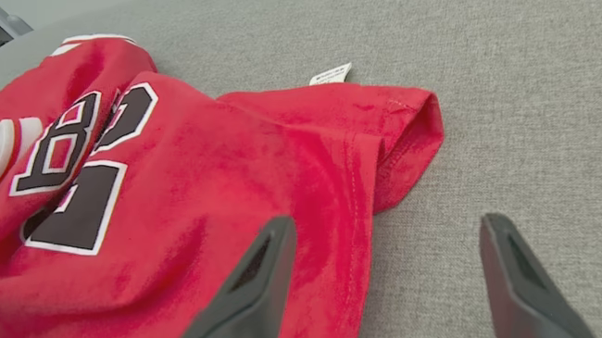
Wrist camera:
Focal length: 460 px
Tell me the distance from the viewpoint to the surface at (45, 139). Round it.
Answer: 10 inches
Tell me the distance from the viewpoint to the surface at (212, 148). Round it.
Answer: 8 inches
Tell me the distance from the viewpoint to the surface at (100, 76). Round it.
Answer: 11 inches
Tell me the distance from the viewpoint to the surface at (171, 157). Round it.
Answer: 8 inches
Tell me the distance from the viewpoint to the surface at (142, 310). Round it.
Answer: 8 inches
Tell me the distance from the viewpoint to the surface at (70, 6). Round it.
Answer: 41 inches
